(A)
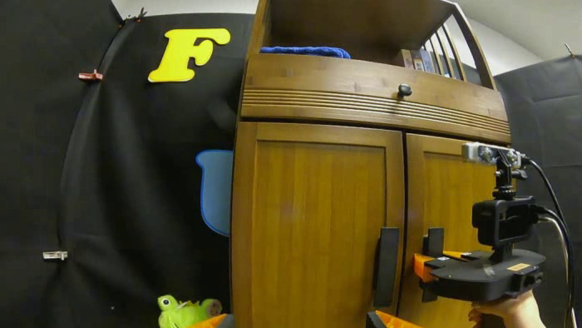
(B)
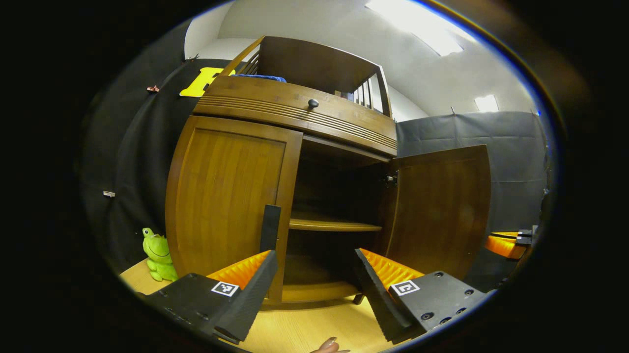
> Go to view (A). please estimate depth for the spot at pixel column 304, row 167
416 millimetres
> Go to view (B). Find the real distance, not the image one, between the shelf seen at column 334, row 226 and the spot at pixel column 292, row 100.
364 millimetres
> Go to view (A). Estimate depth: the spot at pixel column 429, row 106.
449 millimetres
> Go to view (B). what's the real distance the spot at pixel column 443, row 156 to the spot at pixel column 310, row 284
597 millimetres
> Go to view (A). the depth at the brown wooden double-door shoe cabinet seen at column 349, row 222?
402 millimetres
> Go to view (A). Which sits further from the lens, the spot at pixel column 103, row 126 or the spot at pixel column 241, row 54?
The spot at pixel column 241, row 54
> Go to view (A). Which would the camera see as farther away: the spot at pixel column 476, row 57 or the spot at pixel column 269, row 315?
The spot at pixel column 476, row 57
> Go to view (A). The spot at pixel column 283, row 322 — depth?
366 millimetres
